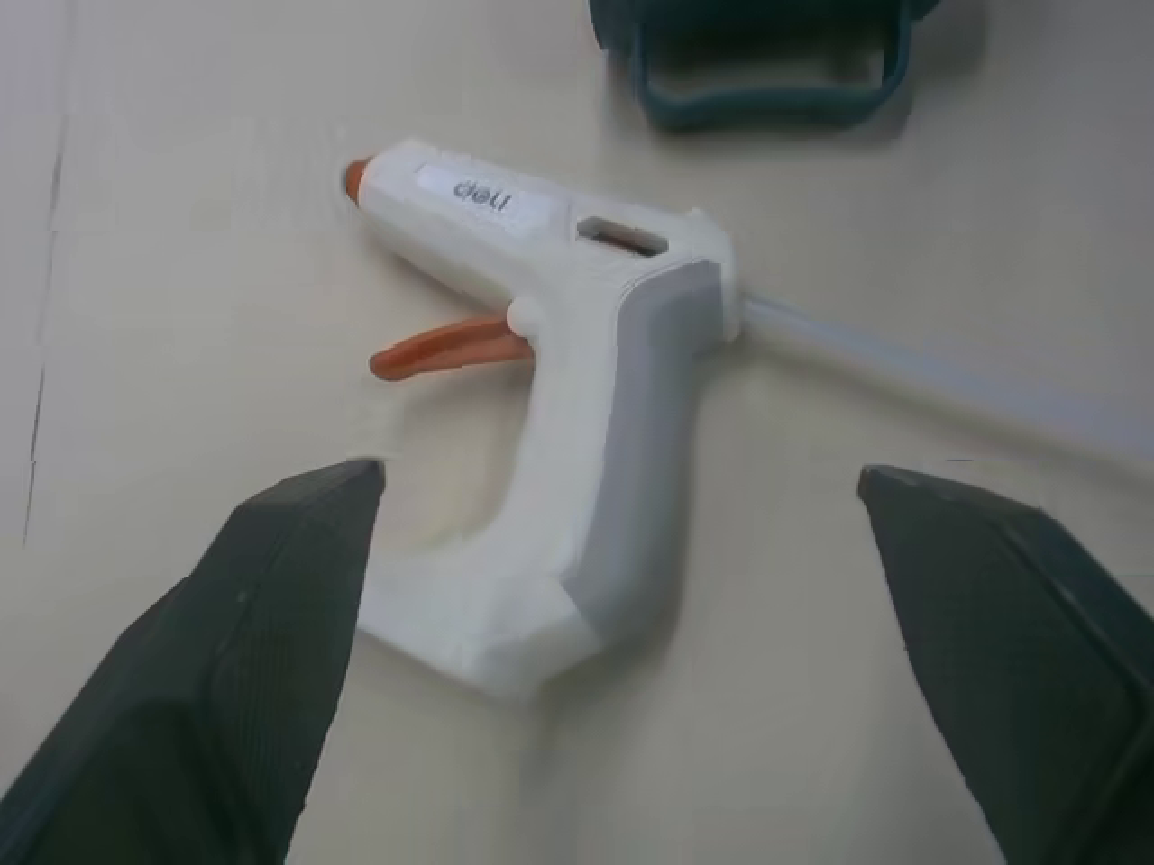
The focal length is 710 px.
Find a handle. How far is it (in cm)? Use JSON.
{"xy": [570, 568], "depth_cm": 13.5}
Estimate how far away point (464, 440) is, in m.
0.195
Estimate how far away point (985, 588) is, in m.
0.073
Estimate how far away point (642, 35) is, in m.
0.199
